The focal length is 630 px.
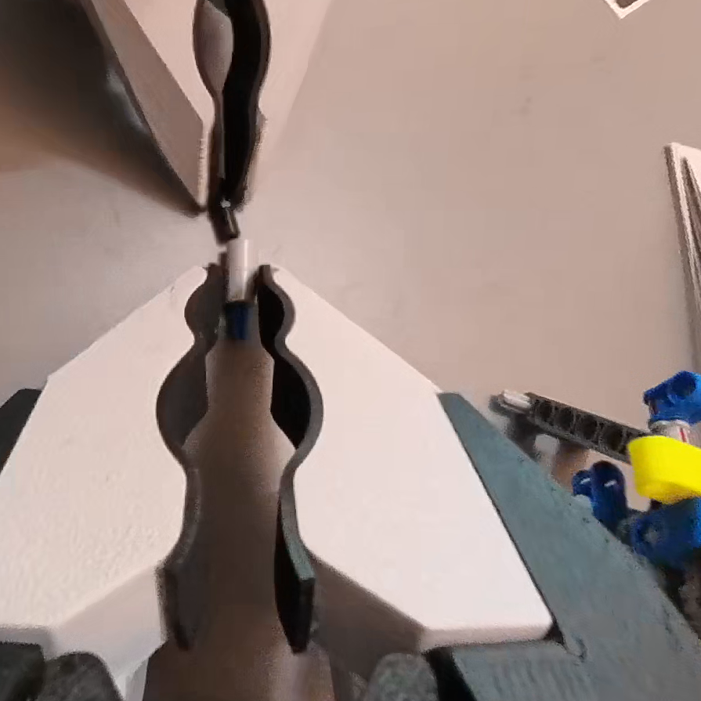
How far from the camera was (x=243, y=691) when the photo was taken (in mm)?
133

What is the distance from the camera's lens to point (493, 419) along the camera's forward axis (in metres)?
0.18

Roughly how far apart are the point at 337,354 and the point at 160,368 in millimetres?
28

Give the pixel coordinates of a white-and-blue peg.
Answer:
[238, 275]

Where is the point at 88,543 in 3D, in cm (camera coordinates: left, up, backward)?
(3.0, -2.2, -6.8)

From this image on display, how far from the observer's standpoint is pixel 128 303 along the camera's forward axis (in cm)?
14.2

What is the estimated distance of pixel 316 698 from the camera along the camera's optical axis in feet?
0.46

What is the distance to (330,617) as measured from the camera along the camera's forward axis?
0.238 feet

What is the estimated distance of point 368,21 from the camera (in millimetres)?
192

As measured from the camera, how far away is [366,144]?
7.13 inches

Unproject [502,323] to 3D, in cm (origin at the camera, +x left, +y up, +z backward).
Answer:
(-3.9, 0.8, -18.4)

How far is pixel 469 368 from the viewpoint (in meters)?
0.18
